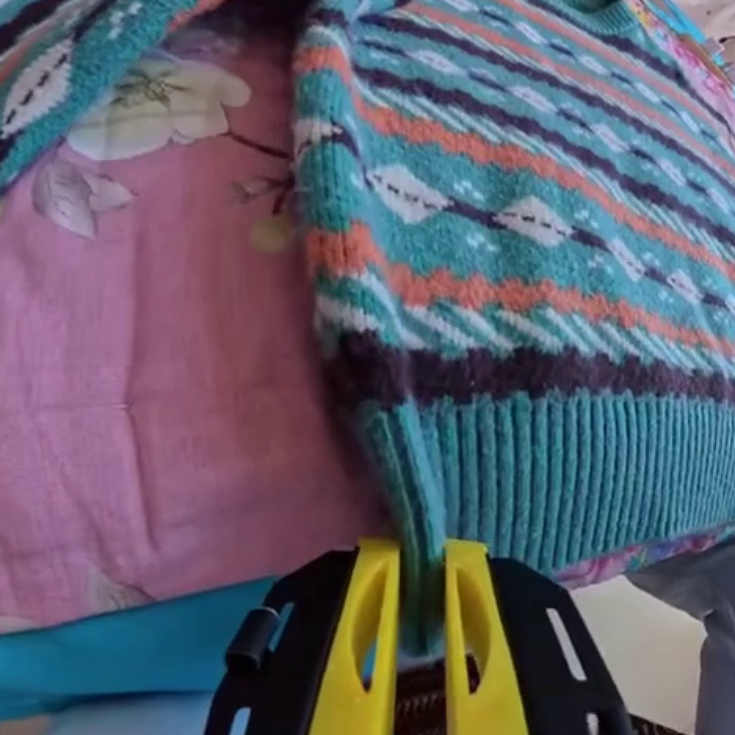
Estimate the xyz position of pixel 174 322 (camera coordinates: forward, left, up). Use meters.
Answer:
(0.193, 0.084, 0.024)

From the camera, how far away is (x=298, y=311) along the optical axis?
0.695ft

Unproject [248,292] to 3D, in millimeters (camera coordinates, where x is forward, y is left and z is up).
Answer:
(208, 54, 36)

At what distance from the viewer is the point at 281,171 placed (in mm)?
235

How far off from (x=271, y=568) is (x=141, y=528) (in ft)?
0.186

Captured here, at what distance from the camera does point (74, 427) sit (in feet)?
0.542

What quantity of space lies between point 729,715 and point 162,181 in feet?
2.431

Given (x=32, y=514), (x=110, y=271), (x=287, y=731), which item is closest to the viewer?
(x=287, y=731)

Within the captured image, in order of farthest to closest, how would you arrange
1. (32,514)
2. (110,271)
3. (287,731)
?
(110,271)
(32,514)
(287,731)

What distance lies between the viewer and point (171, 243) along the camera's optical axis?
204mm

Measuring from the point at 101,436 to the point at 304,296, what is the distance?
0.107 m

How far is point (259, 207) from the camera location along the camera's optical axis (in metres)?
0.225

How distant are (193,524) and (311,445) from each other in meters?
0.059

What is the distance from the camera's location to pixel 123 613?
0.147m

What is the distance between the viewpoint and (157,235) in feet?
0.667

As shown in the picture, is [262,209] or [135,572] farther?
[262,209]

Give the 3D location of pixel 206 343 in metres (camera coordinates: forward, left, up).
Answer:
(0.194, 0.070, 0.013)

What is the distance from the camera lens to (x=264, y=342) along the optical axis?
0.664 feet

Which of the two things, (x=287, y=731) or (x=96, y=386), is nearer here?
(x=287, y=731)

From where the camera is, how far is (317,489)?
18.5 centimetres

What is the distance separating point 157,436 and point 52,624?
8.9 cm

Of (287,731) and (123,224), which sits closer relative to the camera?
(287,731)

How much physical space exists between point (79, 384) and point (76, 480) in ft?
0.129
